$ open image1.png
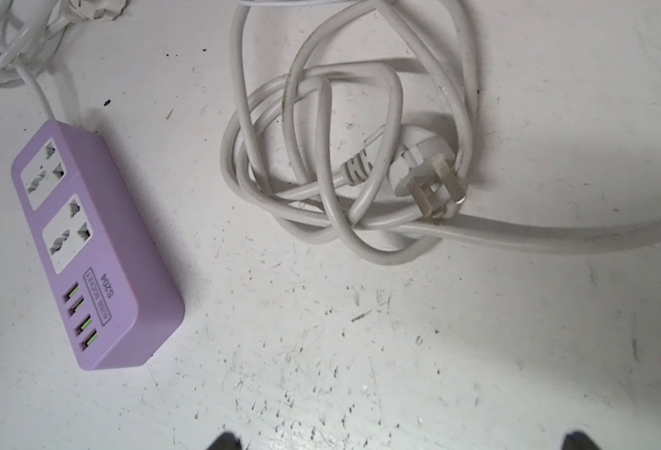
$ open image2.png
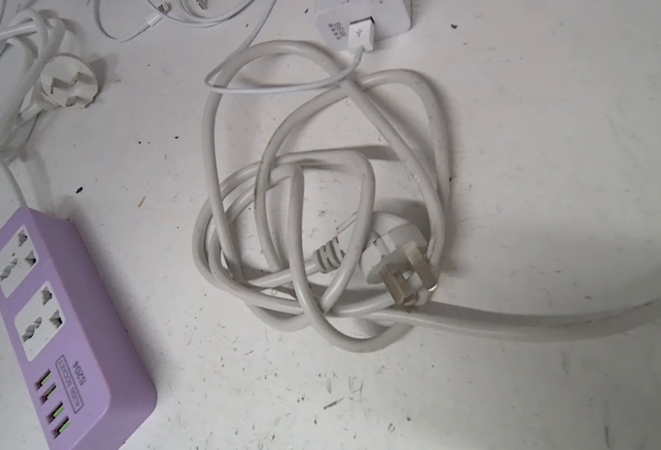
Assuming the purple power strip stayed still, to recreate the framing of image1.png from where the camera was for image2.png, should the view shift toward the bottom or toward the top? toward the bottom
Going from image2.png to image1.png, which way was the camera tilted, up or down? down
